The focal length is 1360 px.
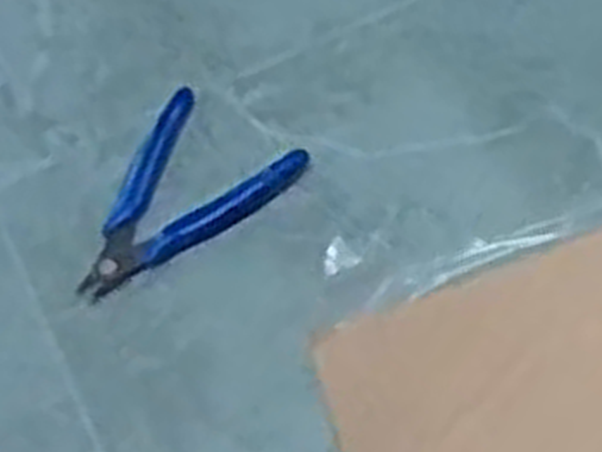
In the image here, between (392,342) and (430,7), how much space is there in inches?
21.75

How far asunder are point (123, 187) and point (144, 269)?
0.062 metres

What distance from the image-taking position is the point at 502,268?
243 mm

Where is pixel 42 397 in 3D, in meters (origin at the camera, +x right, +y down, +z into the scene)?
(-0.123, 0.084, 0.686)

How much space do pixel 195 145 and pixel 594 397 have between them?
535 mm

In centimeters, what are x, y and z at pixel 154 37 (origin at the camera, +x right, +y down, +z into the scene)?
(-8.5, -11.1, 83.9)

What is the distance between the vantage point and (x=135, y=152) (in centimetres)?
76.8

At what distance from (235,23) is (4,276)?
20.6 cm

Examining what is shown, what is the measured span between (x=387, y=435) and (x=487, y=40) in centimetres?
54.2

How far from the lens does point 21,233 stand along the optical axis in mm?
749

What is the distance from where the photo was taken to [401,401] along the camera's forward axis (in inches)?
9.32

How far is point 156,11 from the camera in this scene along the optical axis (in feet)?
2.762

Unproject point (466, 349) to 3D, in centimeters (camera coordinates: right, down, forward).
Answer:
(2.9, 2.2, 23.8)

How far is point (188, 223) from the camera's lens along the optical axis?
2.355ft

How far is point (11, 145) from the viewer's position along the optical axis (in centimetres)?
79.2

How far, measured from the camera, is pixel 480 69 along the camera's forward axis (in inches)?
29.19

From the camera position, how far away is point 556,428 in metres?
0.235
